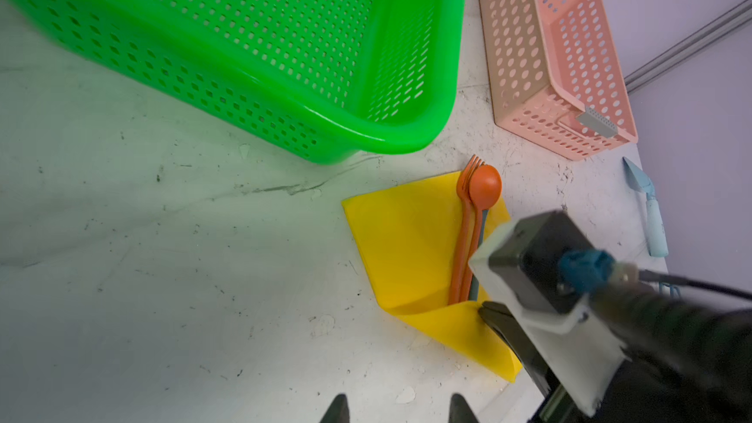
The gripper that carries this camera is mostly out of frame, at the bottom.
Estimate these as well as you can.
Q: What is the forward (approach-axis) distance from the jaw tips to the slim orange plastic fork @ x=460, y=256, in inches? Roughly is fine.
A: 7 inches.
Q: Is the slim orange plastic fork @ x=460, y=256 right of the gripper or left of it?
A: Right.
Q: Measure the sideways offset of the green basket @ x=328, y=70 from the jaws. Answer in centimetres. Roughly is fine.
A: Left: 6 centimetres.
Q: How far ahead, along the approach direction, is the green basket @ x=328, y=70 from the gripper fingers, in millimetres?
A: 233 millimetres.
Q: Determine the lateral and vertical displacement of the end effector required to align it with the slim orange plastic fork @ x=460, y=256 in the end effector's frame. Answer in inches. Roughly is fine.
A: Right: 2 inches, down: 2 inches.
